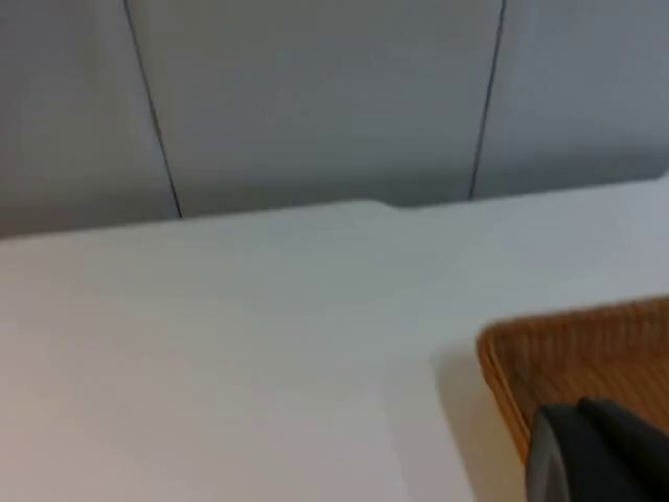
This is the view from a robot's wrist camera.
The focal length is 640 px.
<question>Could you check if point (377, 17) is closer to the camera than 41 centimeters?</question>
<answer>no</answer>
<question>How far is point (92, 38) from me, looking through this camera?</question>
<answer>about 68.5 centimeters</answer>
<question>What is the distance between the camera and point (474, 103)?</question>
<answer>about 79.0 centimeters</answer>
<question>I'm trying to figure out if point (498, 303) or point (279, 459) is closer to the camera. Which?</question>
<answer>point (279, 459)</answer>
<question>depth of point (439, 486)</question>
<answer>about 54.6 centimeters</answer>
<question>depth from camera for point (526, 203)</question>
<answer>about 82.6 centimeters</answer>
